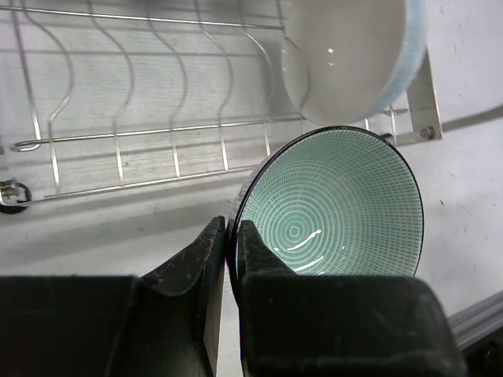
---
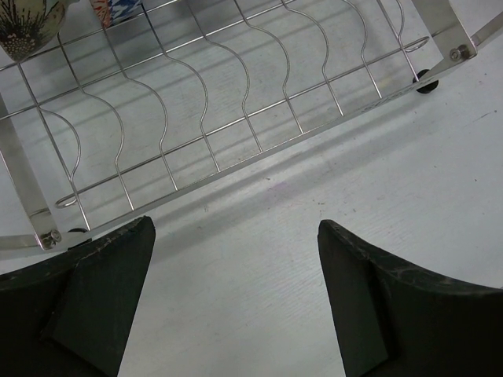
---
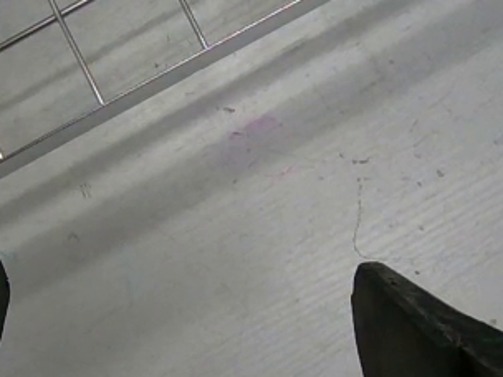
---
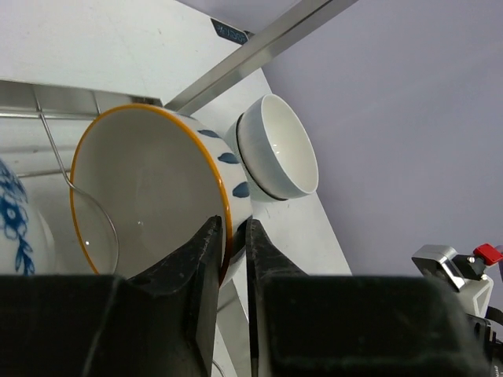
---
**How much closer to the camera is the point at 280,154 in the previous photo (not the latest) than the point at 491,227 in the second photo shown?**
40 millimetres.

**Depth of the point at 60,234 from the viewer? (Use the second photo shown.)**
About 232 millimetres.

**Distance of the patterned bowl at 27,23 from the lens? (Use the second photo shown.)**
About 208 millimetres.

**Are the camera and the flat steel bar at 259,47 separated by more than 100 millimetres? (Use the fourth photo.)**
Yep.

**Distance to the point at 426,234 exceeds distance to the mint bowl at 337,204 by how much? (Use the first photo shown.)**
About 224 millimetres.

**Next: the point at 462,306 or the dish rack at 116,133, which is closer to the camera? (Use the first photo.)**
The dish rack at 116,133.

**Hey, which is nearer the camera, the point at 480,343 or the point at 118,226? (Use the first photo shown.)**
The point at 118,226.

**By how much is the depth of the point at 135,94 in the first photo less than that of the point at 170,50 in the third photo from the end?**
51 millimetres.

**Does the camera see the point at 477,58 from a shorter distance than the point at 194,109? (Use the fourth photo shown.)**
Nope.

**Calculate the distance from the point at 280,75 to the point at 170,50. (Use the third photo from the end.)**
About 114 millimetres.

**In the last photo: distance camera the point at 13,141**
About 205 millimetres.

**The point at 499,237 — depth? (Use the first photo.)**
About 481 millimetres.

